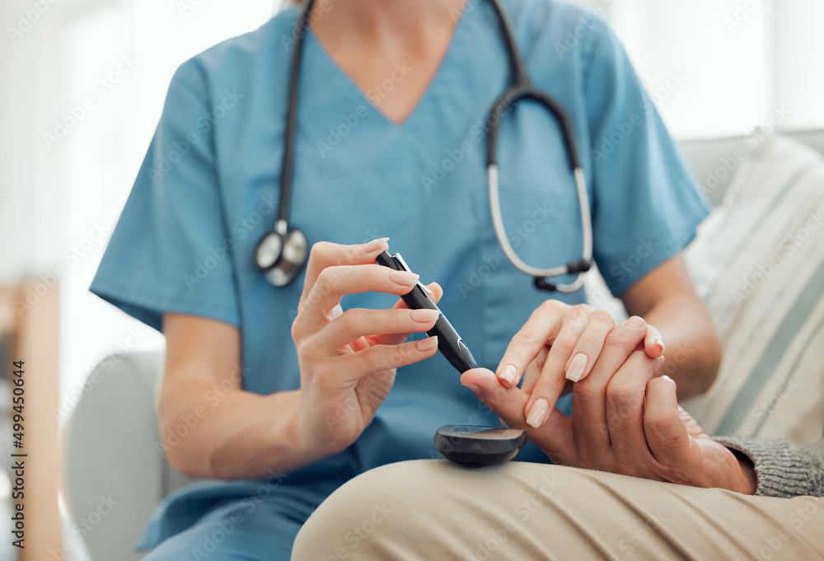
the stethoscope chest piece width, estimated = 5 cm
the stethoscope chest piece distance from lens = 72 cm
